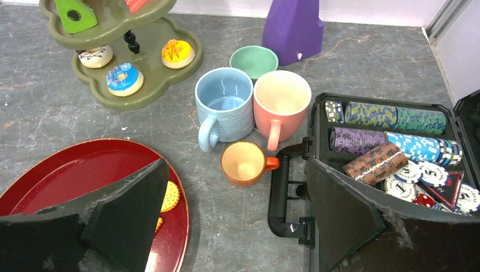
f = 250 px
Query: On the horizontal interval spanning the centers of the yellow donut at (178, 52) and the pink mug at (281, 102), which end, right or left, is the yellow donut at (178, 52) at?
Result: left
Query: If I flick the blue donut at (121, 79) sideways toward whichever left-or-right border of the image is farthest, does it go left or right?
Result: right
Query: If a scanner moves across this frame left to right, which of the green mug at (253, 61) or the yellow donut at (178, 52) gets scanned earlier?
Result: the yellow donut
Query: Swinging the camera left or right: which one points it more at the blue donut at (121, 79)?
Result: left
Query: To make more packing room between the gripper and the pink mug at (281, 102), which direction should the pink mug at (281, 102) be pushed, as seen from the camera, left or right?
Result: right
